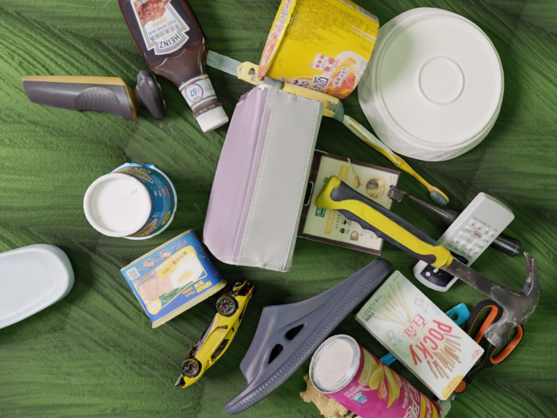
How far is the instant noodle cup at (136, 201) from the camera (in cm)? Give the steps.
Edge pixels: (83, 201), (177, 201)
Physical size across the line of sight: about 11.0 cm
Apparent size = 177 - 83 = 94 px
Focal length: about 560 px
Distance = focal length * physical size / apparent size = 560 * 11.0 / 94 = 65.5 cm
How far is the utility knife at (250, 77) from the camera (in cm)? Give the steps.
Edge pixels: (206, 55), (344, 113)
Physical size across the line of sight: about 19.3 cm
Apparent size = sqrt((344 - 206)^2 + (113 - 55)^2) = 150 px
Distance = focal length * physical size / apparent size = 560 * 19.3 / 150 = 72.1 cm
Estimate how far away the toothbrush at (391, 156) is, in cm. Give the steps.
Edge pixels: (342, 116), (447, 204)
Physical size across the line of sight: about 18.4 cm
Apparent size = sqrt((447 - 342)^2 + (204 - 116)^2) = 137 px
Distance = focal length * physical size / apparent size = 560 * 18.4 / 137 = 75.2 cm
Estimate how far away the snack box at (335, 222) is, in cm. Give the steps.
Edge pixels: (357, 160), (337, 245)
Physical size across the line of sight: about 11.3 cm
Apparent size = sqrt((357 - 337)^2 + (245 - 160)^2) = 87 px
Distance = focal length * physical size / apparent size = 560 * 11.3 / 87 = 72.7 cm
